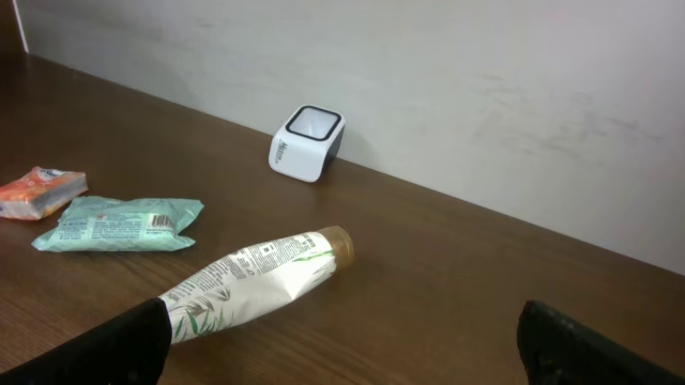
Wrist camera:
Question: Depth estimate for the spot at (172, 152), please.
Answer: Approx. 55.3 cm

Question: Depth estimate for the spot at (304, 90), please.
Answer: Approx. 64.5 cm

Question: Depth estimate for the spot at (125, 19), please.
Answer: Approx. 72.5 cm

Question: Depth estimate for the spot at (365, 120), please.
Answer: Approx. 62.6 cm

